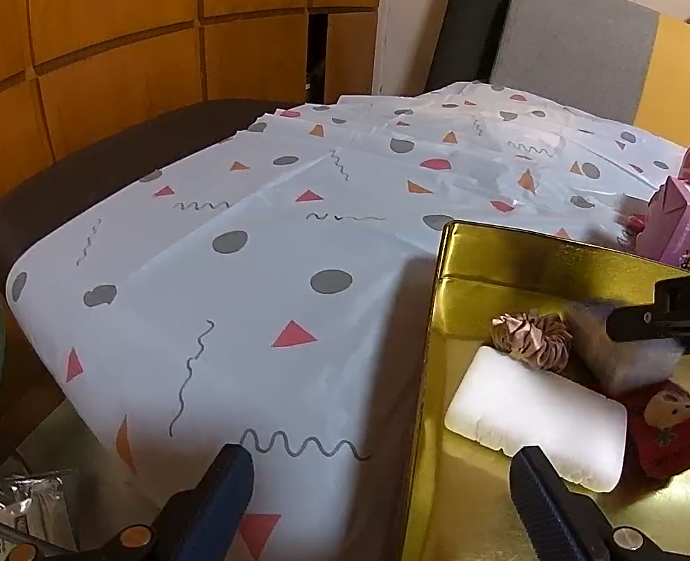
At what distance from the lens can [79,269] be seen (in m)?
0.33

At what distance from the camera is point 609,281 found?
0.28 m

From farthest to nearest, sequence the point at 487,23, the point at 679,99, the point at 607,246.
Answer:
the point at 487,23
the point at 679,99
the point at 607,246

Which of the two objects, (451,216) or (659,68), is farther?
(659,68)

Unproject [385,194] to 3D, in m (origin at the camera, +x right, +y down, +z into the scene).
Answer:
(0.040, -0.087, 0.423)

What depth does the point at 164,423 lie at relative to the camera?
0.22 m

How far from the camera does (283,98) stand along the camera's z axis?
1.09 metres

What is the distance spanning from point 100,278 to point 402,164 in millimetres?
339

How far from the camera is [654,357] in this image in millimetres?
191

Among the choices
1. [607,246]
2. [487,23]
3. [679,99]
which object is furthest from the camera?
[487,23]

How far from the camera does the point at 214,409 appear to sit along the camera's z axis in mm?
223

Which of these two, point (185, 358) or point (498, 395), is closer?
point (498, 395)

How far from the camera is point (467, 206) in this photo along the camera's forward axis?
1.339 ft

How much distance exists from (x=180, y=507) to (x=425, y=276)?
26.4 cm

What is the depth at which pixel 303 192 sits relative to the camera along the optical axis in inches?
16.86

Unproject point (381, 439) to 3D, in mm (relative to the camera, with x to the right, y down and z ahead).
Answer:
(18, 81, 208)

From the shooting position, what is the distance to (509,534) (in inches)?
6.35

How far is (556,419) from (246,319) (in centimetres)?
20.1

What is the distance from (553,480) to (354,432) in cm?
13.9

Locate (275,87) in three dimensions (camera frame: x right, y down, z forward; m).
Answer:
(-0.191, -0.522, 1.056)

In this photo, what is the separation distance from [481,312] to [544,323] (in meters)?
0.06

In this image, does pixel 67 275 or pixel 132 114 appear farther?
pixel 132 114
